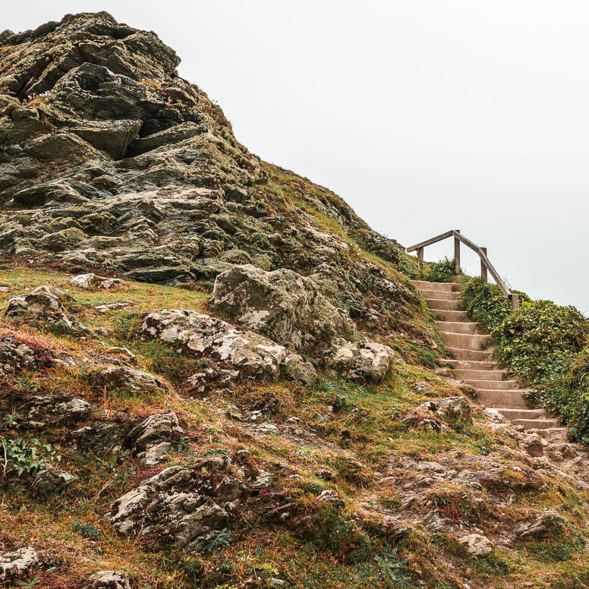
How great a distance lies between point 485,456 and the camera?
27.7 ft

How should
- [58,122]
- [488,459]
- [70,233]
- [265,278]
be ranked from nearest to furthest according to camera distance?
[488,459], [265,278], [70,233], [58,122]

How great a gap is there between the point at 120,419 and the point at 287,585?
2.98 meters

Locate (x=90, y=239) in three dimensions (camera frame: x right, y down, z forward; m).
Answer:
(-6.85, -1.84, 15.76)

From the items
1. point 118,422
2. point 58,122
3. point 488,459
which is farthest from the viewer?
point 58,122

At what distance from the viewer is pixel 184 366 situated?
8886 millimetres

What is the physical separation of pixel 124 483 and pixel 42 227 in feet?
42.7

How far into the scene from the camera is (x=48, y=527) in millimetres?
4674

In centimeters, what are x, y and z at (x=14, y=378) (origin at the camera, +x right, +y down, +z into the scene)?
(-376, 113, 618)

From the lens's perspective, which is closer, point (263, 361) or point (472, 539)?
point (472, 539)

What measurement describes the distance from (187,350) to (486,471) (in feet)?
18.7

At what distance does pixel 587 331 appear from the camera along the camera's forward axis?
50.3ft

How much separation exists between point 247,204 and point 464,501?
14819mm

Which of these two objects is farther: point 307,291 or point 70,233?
point 70,233

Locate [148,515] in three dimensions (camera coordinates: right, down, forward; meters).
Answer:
(-1.59, 2.41, 5.03)

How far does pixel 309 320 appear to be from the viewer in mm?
11950

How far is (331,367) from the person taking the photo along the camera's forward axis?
11.1m

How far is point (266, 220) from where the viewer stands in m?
19.2

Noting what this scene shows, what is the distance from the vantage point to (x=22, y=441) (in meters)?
5.50

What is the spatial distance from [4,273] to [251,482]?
11637mm

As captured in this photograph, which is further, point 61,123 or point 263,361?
point 61,123

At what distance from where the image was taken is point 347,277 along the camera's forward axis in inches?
708

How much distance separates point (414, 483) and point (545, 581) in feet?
6.57
